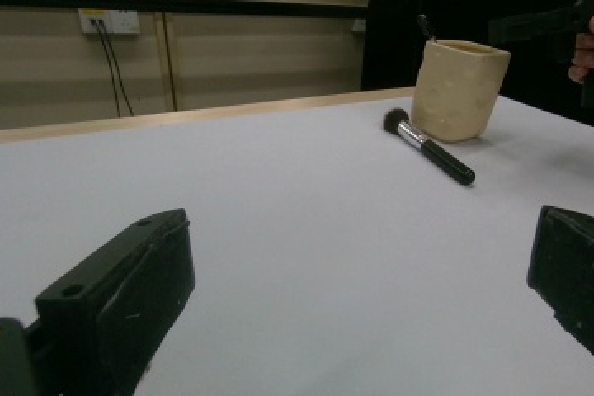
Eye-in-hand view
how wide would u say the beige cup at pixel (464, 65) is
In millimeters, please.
A gripper closing on the beige cup at pixel (464, 65) needs an opening of about 93 millimeters.

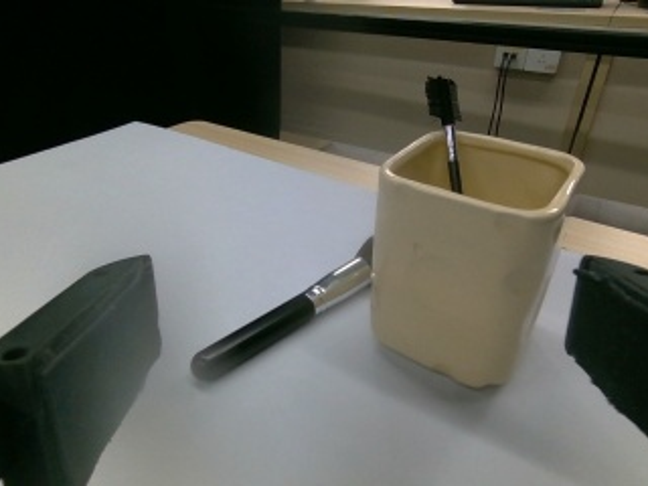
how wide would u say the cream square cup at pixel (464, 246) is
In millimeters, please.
A gripper closing on the cream square cup at pixel (464, 246) needs an opening of about 81 millimeters.

